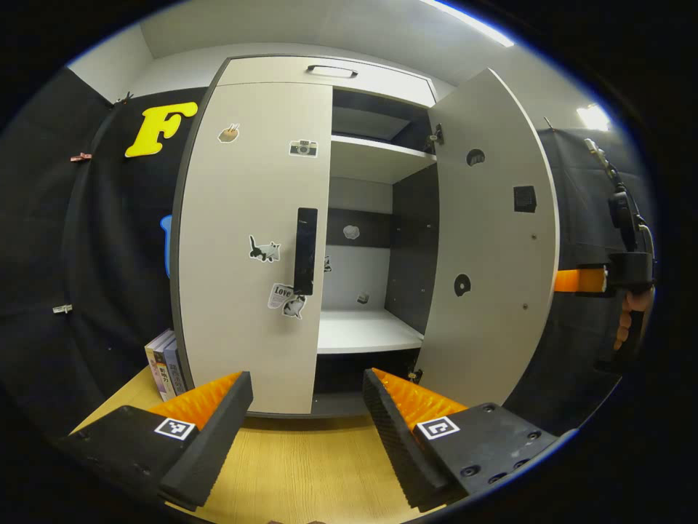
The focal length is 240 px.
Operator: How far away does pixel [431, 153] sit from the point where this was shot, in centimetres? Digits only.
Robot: 45.4
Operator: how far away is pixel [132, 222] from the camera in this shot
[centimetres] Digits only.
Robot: 55.0
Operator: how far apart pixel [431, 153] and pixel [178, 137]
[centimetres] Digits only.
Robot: 86.6
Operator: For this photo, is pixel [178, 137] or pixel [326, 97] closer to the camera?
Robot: pixel [326, 97]
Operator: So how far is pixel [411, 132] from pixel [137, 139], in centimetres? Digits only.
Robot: 99.8
